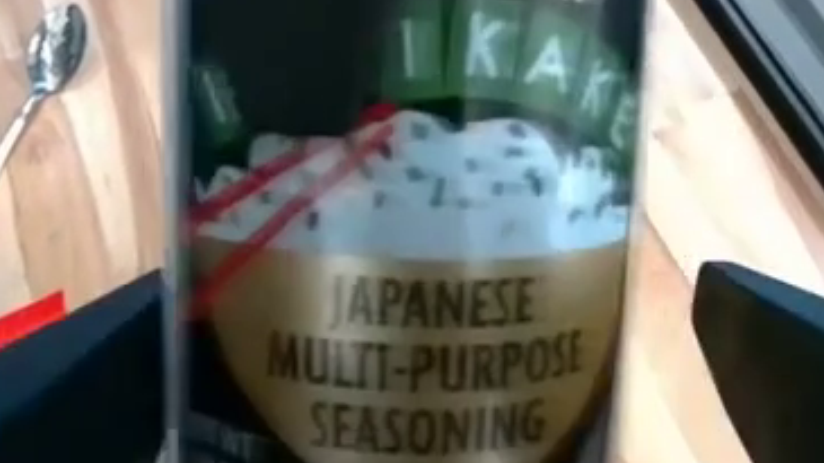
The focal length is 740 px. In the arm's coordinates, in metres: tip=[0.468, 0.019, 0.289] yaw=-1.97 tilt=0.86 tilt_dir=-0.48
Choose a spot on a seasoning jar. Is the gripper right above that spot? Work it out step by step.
Seasoning jar: at (441, 231)
Where the gripper would land: (462, 304)
Offset right in the picture ~ -0.010 m
Offset up in the picture ~ -0.008 m (measured in the arm's xy plane; from this camera angle, the point appears above the landing spot)
Picture right, in the arm's axes = (cos(yaw), sin(yaw)) = (cos(-1.97), sin(-1.97)) = (-0.389, -0.921)
Picture up, in the arm's axes = (-sin(yaw), cos(yaw)) = (0.921, -0.389)
Move = offset right * picture right + offset up * picture up = -0.010 * (-0.389, -0.921) + (-0.008) * (0.921, -0.389) = (-0.003, 0.012) m
Goal = tip + move = (0.468, 0.019) + (-0.003, 0.012) = (0.465, 0.031) m
Length of the move = sqrt((-0.003)**2 + 0.012**2) = 0.012 m
Lined up (within 0.02 m)? 0.012 < 0.02, so yes
